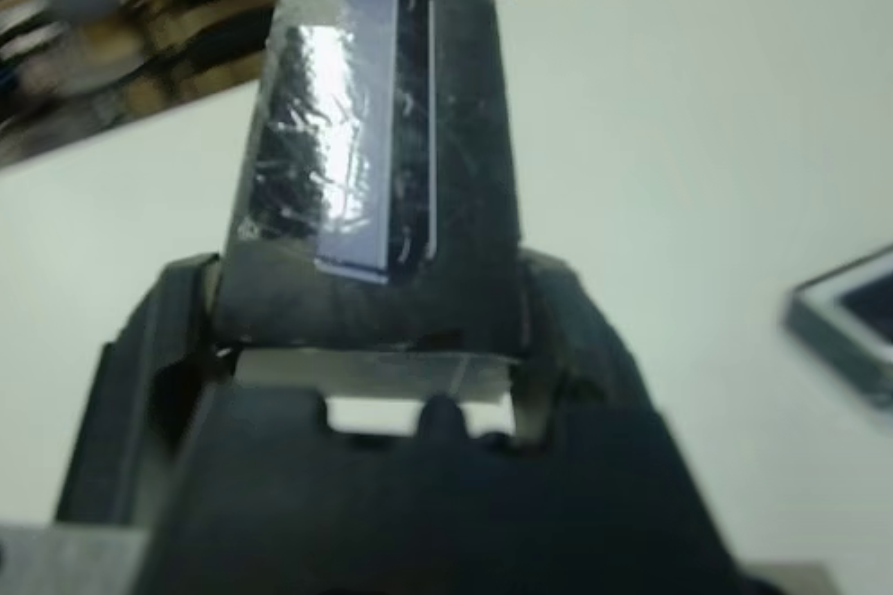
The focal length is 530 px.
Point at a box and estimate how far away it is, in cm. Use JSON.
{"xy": [372, 236], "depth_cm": 9.5}
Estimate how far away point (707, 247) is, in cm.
27.4
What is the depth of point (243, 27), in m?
2.408
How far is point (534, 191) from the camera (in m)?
0.345
